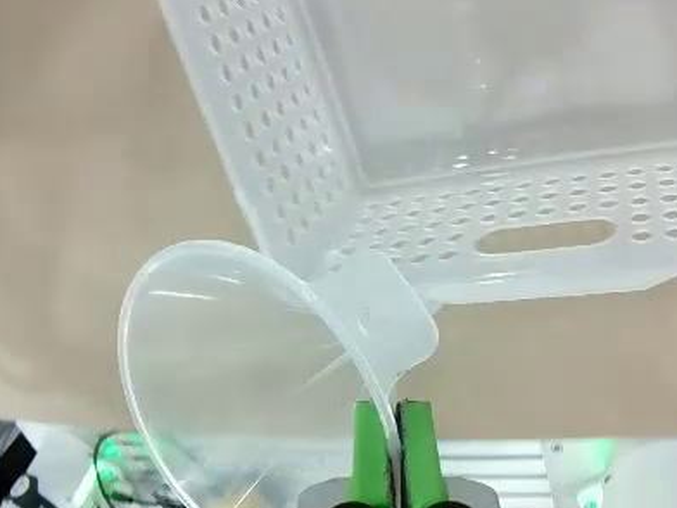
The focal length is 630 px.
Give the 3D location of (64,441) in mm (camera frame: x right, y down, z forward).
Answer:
(-404, 269, 830)

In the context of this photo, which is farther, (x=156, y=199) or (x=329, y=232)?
(x=156, y=199)

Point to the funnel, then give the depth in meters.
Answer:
(249, 358), 0.183 meters

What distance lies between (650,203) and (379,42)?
0.135 m

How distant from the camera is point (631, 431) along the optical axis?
0.322m

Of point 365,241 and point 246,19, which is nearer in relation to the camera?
point 246,19

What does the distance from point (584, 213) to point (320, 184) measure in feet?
0.379

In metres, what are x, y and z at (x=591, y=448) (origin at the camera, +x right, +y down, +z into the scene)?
(0.225, 0.172, 0.508)

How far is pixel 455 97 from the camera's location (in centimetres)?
26.7

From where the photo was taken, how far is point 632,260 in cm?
22.5

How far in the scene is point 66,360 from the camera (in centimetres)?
49.8

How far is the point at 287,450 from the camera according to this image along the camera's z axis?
18.4cm

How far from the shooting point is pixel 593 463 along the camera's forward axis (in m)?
0.514

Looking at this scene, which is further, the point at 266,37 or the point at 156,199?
the point at 156,199

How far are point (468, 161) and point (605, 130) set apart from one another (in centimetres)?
6.4

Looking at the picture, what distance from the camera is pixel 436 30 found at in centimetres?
25.5

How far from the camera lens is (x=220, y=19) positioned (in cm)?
22.8

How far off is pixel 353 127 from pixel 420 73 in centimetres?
4.3
